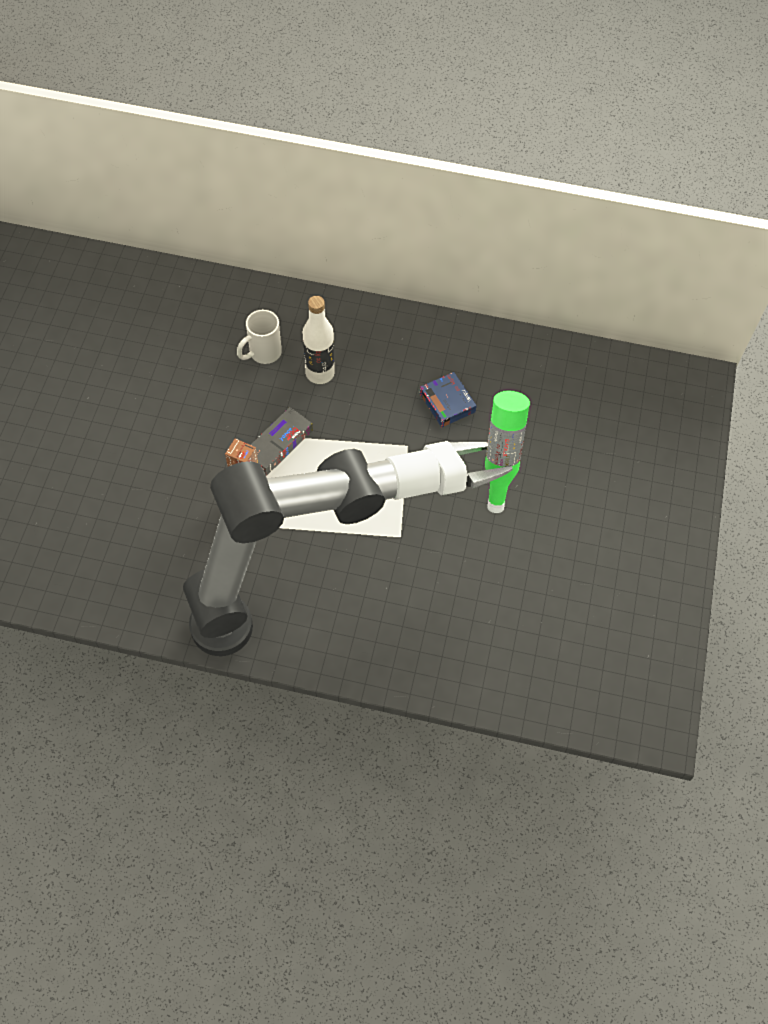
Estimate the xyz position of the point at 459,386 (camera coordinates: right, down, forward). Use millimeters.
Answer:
(154, -255, 2376)

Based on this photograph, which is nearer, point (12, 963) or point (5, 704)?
point (12, 963)

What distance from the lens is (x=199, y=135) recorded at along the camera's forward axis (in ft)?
7.395

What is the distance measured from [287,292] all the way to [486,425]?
531 mm

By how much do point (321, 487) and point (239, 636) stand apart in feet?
1.303

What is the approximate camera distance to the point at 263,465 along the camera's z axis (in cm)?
227.8

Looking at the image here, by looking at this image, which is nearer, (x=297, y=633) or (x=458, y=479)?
(x=458, y=479)

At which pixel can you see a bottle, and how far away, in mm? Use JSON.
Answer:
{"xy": [318, 343], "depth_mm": 2281}

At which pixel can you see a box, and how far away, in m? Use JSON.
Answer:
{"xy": [281, 439], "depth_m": 2.306}

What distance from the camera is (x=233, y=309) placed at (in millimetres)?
2489

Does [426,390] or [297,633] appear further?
[426,390]

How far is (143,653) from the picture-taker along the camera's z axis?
212.6 centimetres

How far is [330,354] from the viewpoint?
2.333 metres

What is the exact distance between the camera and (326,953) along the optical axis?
2484mm

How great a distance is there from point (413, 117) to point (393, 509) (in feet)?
5.999

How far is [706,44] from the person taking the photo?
3806 millimetres

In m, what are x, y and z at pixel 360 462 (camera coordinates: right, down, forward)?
(-0.039, -0.081, 1.922)

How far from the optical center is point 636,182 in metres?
3.521

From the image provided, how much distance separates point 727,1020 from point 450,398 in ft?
4.648
